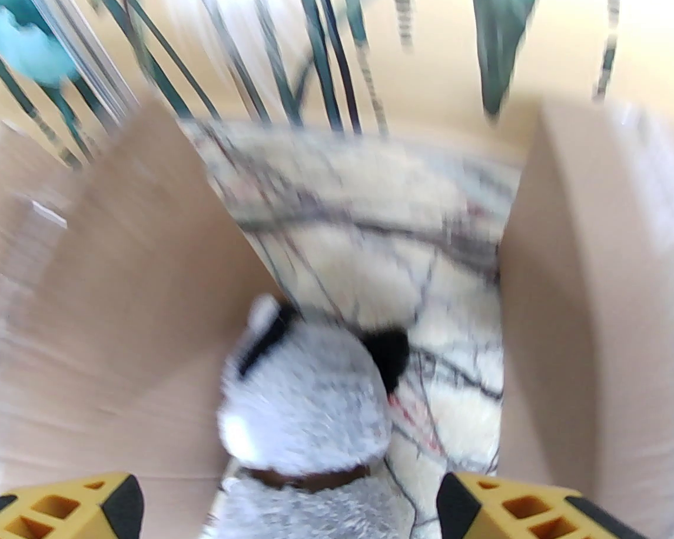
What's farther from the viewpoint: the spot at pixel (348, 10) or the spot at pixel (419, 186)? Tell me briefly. Looks like the spot at pixel (419, 186).
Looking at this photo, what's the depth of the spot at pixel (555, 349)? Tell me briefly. Estimated at 6.8 in.
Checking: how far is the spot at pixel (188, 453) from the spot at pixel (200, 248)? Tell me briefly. About 5.1 in apart.
